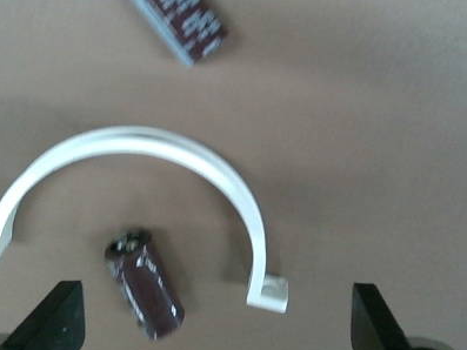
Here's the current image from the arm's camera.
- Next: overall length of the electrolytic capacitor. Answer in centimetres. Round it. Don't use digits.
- seven centimetres
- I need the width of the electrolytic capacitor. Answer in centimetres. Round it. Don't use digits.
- three centimetres
